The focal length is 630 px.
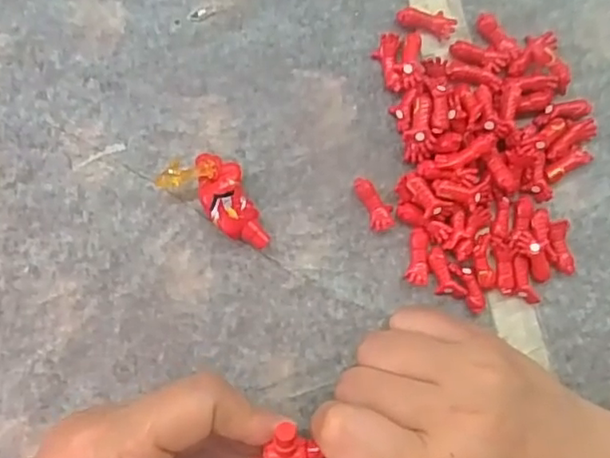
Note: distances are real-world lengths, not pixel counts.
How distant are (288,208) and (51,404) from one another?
0.400 feet

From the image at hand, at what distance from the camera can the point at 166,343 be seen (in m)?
0.26

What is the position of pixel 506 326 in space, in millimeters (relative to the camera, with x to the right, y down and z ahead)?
(84, 41, 263)

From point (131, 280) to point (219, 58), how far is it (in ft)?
0.31

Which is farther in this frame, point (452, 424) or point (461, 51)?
point (461, 51)

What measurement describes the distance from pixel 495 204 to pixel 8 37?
0.20 meters

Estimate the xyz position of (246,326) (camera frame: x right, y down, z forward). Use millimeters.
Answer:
(-24, 40, 256)

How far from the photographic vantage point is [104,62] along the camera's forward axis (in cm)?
24.9

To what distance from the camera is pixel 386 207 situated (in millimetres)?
255

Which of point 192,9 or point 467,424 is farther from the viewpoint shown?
point 192,9

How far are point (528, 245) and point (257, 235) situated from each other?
10.8 cm

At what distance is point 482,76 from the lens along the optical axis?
25.2cm

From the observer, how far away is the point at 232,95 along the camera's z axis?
0.25m

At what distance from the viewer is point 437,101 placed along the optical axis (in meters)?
0.24

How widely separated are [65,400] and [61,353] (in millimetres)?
19

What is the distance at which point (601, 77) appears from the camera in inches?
10.26

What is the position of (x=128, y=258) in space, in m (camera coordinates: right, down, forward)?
(-0.070, 0.012, 0.253)

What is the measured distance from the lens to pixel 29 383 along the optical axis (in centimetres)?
25.1

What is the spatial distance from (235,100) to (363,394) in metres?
0.12

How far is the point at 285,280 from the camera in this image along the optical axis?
256 millimetres

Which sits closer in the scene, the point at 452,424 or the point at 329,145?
the point at 452,424
